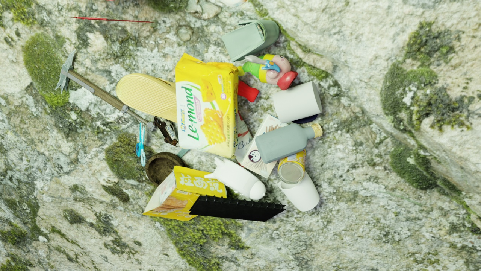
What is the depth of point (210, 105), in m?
0.802
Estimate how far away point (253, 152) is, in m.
0.875
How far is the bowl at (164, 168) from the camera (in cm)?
102.4
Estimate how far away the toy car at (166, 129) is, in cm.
97.8
